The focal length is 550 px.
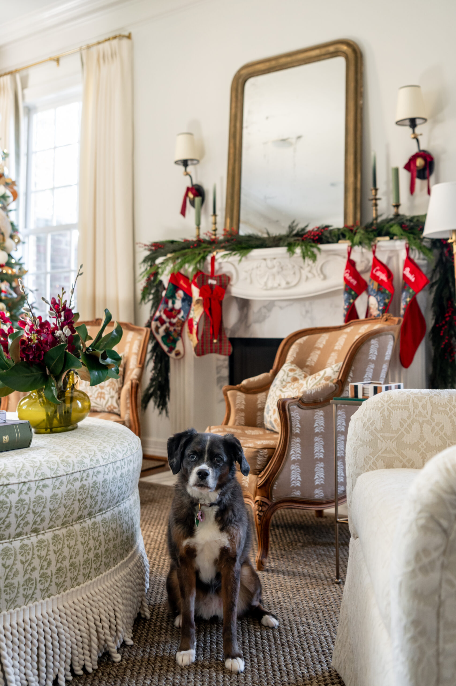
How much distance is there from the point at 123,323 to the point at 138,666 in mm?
2788

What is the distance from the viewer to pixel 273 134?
3904 millimetres

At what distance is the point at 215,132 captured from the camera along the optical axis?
424 cm

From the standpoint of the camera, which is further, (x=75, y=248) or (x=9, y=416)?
(x=75, y=248)

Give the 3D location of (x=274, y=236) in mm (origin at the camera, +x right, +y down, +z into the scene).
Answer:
(305, -705, 3662)

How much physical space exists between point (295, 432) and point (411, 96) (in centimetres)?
217

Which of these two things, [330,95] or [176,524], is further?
[330,95]

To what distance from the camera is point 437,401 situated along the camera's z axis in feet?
4.77

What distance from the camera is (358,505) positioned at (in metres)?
1.31

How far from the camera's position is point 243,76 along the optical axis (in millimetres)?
4047

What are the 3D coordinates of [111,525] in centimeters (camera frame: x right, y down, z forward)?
(-35, 54, 163)

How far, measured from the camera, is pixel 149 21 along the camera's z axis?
459cm

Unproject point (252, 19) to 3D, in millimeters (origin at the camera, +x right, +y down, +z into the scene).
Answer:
(181, -2368, 4055)

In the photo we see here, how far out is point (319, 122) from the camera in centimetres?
372

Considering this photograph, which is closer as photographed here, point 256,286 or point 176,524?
point 176,524

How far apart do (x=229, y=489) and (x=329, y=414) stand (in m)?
0.95

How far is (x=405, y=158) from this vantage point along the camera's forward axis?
136 inches

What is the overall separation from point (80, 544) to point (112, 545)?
5.8 inches

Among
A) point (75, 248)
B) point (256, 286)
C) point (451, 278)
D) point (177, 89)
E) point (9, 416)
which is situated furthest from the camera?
point (75, 248)

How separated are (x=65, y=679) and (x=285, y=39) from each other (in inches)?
157

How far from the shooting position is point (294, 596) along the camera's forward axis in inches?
78.9

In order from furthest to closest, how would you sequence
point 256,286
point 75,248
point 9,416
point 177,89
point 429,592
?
point 75,248 > point 177,89 > point 256,286 > point 9,416 > point 429,592

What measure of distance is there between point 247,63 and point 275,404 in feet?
8.78
